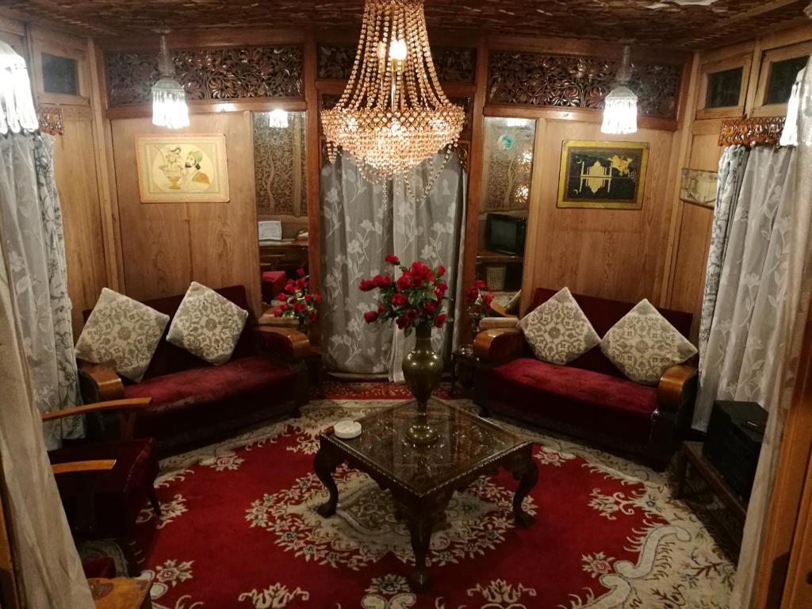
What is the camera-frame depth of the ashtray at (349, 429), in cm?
295.5
